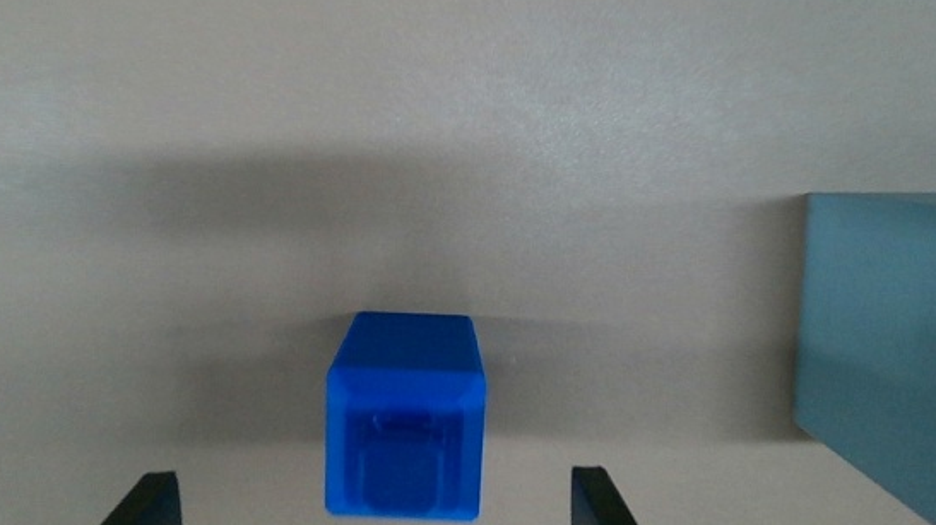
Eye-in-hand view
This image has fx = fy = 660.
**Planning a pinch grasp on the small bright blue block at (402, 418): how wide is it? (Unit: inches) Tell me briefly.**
roughly 1.7 inches

